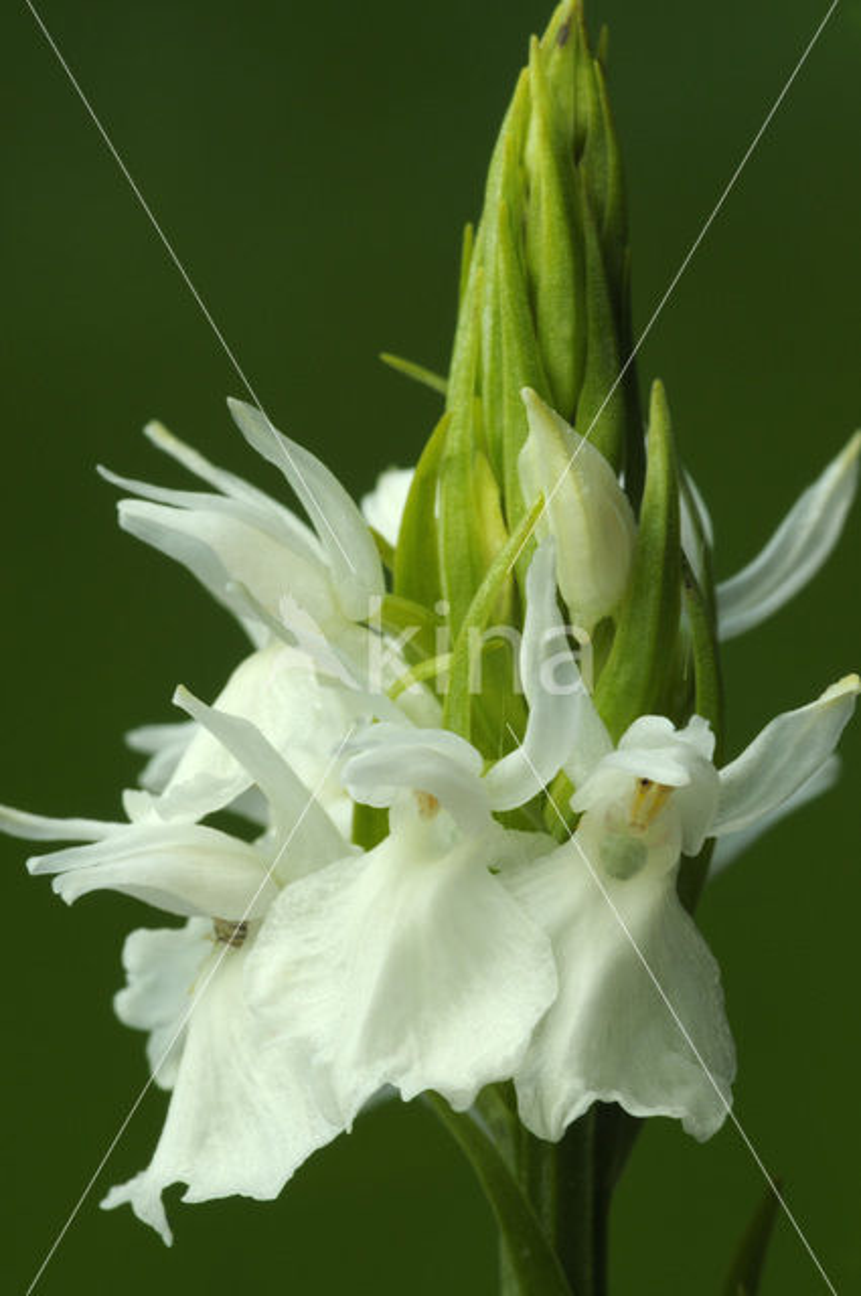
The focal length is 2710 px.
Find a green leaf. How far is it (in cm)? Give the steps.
Pixel: (649, 590)
Edges: (616, 736), (661, 387)
Span in the image = √((661 − 616)² + (736 − 387)²) = 352 px
Actual span ≈ 1.4 cm
Distance = focal length × actual span ÷ span in the image = 2710 × 1.4 ÷ 352 = 10.8 cm
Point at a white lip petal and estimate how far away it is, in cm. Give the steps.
Pixel: (227, 1106)
Edges: (171, 1240), (244, 952)
Span in the image = √((244 − 171)² + (1240 − 952)²) = 297 px
Actual span ≈ 1.2 cm
Distance = focal length × actual span ÷ span in the image = 2710 × 1.2 ÷ 297 = 10.9 cm
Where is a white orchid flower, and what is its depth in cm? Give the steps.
Pixel: (428, 906)
Edges: (339, 1120), (550, 545)
Span in the image = √((550 − 339)² + (1120 − 545)²) = 612 px
Actual span ≈ 2.3 cm
Distance = focal length × actual span ÷ span in the image = 2710 × 2.3 ÷ 612 = 10.2 cm
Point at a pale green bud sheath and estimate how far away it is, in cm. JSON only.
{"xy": [578, 513], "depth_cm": 10.4}
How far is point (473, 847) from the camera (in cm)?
10.3
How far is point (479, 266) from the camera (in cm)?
11.4
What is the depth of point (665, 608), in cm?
10.6
